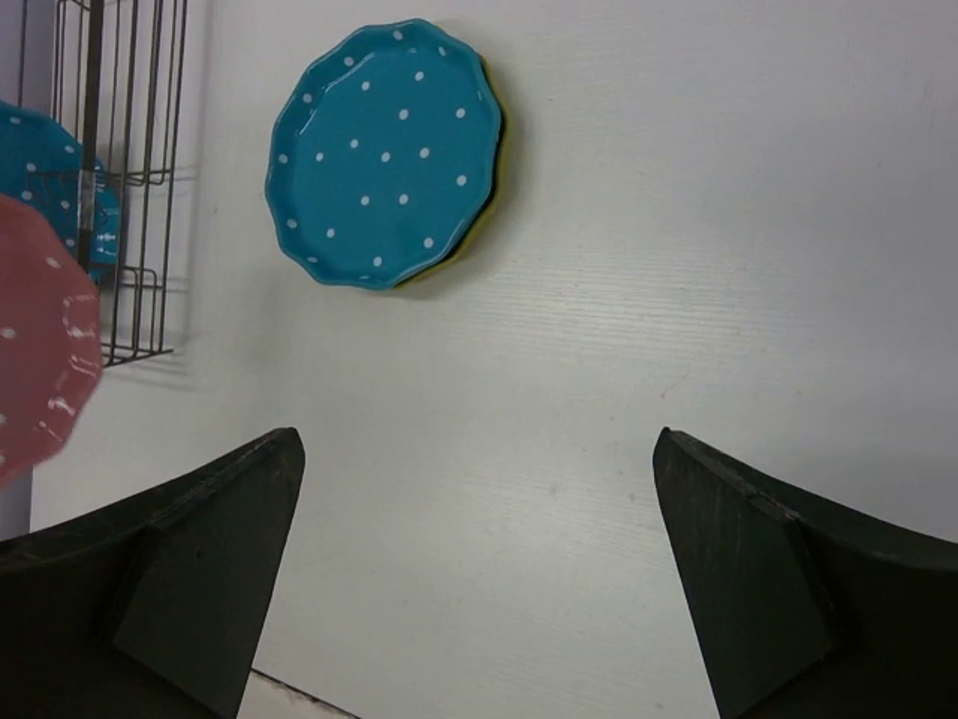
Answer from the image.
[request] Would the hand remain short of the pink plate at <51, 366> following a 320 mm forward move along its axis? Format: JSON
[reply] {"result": false}
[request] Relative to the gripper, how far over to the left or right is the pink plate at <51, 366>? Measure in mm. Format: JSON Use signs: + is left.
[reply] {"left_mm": 258}
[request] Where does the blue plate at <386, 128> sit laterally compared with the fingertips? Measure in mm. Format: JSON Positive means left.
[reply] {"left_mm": 66}
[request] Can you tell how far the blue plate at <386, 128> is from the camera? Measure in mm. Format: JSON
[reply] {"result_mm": 429}
